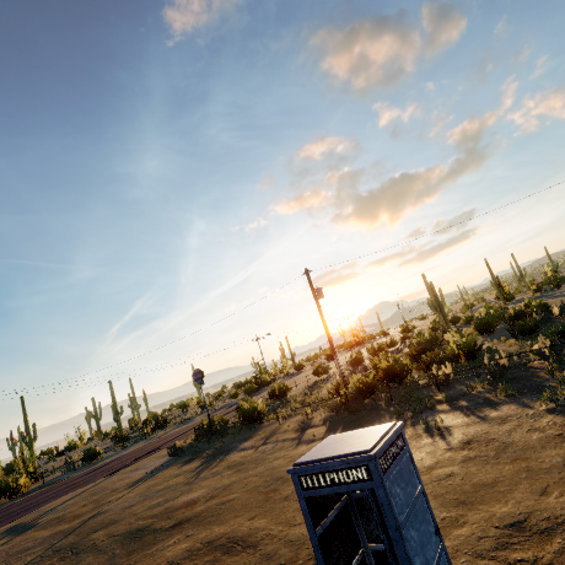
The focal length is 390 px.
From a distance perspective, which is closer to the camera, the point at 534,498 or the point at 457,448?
the point at 534,498

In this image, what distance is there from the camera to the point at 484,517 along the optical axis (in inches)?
276

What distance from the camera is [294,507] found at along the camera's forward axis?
10459mm

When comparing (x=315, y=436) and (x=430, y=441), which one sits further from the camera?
(x=315, y=436)

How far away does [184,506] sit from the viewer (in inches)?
536

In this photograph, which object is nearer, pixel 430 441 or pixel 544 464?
pixel 544 464

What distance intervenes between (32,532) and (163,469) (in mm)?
6006

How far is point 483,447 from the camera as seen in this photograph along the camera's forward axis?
10.2m

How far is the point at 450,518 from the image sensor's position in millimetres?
7393

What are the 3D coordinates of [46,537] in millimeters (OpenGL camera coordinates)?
(-9080, -9885, -15653)

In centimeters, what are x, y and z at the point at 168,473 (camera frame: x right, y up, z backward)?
(-562, -960, -1998)

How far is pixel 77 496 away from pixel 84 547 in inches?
422

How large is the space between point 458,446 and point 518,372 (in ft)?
26.9

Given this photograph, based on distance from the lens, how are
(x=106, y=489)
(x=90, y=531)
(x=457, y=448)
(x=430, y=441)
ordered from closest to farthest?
(x=457, y=448) < (x=430, y=441) < (x=90, y=531) < (x=106, y=489)

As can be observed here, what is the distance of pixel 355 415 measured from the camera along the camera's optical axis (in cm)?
1929

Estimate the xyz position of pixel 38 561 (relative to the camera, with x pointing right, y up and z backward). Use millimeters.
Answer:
(-7855, -9089, -13149)

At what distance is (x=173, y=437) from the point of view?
112 feet

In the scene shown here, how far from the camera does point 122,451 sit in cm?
3855

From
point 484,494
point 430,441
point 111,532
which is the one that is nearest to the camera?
point 484,494

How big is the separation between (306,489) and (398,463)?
99 centimetres

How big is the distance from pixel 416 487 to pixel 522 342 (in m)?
23.2

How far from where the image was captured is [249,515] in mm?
11005

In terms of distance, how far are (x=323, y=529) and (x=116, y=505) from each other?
16026mm
